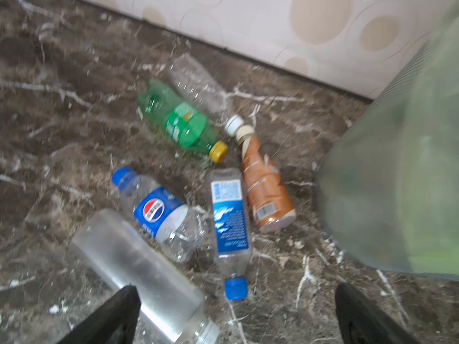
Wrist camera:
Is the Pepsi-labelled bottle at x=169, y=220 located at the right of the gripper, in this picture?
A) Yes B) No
B
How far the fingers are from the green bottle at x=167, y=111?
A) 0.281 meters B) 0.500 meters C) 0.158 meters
A
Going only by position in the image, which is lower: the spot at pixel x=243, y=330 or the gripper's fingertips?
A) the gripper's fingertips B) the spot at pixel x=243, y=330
B
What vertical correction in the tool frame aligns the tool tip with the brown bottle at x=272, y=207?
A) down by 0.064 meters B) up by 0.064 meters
A
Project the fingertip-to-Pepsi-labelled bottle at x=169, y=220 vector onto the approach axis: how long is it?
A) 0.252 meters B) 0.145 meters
B
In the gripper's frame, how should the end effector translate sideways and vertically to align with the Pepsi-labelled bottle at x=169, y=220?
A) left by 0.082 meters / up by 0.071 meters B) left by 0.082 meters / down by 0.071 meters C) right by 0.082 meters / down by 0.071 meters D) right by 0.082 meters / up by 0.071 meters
B
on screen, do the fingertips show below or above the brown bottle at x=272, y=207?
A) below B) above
A
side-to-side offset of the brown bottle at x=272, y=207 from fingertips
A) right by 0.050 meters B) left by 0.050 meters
A
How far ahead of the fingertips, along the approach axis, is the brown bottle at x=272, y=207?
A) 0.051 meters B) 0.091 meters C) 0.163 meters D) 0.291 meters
C
